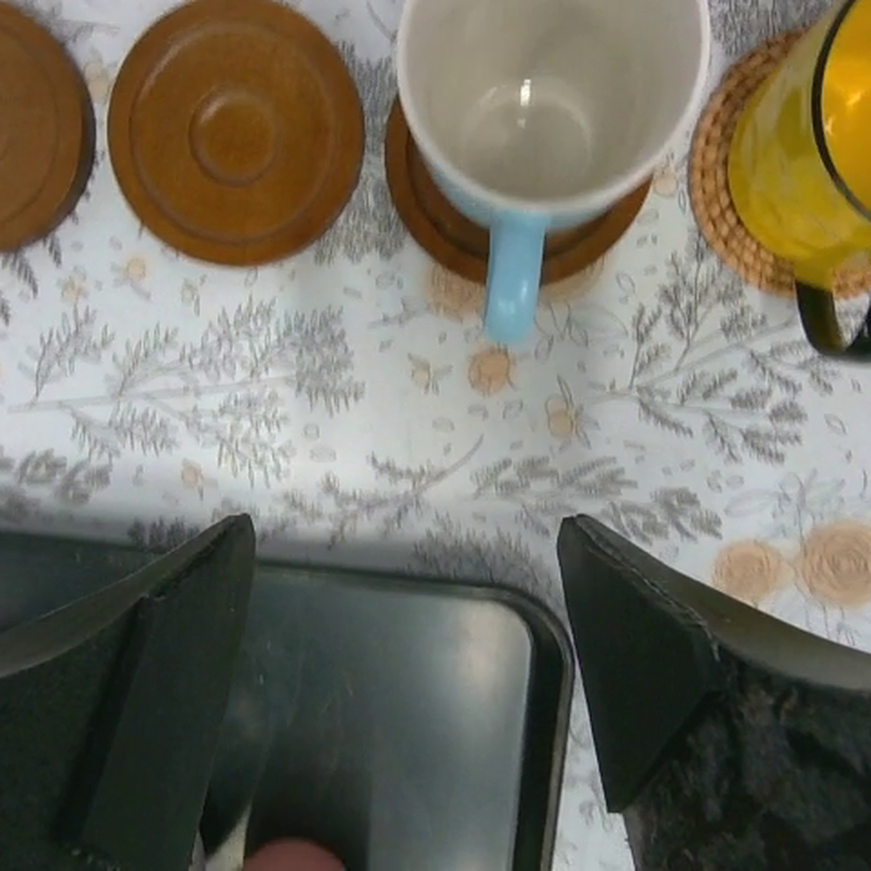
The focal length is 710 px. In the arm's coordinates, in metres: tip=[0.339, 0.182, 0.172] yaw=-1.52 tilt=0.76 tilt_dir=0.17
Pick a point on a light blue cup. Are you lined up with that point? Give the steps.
Light blue cup: pixel (545, 107)
Where the gripper would land, going straight down: (450, 441)
Error right in the image ≈ 0.038 m
Error up in the image ≈ 0.137 m
Image right, in the arm's axes = (cos(yaw), sin(yaw)) = (cos(-1.52), sin(-1.52)) = (0.051, -0.999)
Image up, in the arm's axes = (-sin(yaw), cos(yaw)) = (0.999, 0.051)
Move = error right * image right + error up * image up = 0.038 * (0.051, -0.999) + 0.137 * (0.999, 0.051) = (0.139, -0.031) m
New position = tip + move = (0.339, 0.182) + (0.139, -0.031) = (0.478, 0.151) m
Length of the move = sqrt(0.139^2 + (-0.031)^2) = 0.142 m
Lined up (within 0.02 m)? 0.142 >= 0.02, so no
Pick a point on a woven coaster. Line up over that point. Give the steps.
Woven coaster: pixel (763, 271)
Where the gripper would land, going straight down: (450, 441)
Error right in the image ≈ 0.127 m
Error up in the image ≈ 0.073 m
Image right, in the arm's axes = (cos(yaw), sin(yaw)) = (cos(-1.52), sin(-1.52)) = (0.051, -0.999)
Image up, in the arm's axes = (-sin(yaw), cos(yaw)) = (0.999, 0.051)
Move = error right * image right + error up * image up = 0.127 * (0.051, -0.999) + 0.073 * (0.999, 0.051) = (0.079, -0.123) m
New position = tip + move = (0.339, 0.182) + (0.079, -0.123) = (0.418, 0.059) m
Length of the move = sqrt(0.079^2 + (-0.123)^2) = 0.146 m
Lined up already (within 0.02 m)? 0.146 >= 0.02, so no
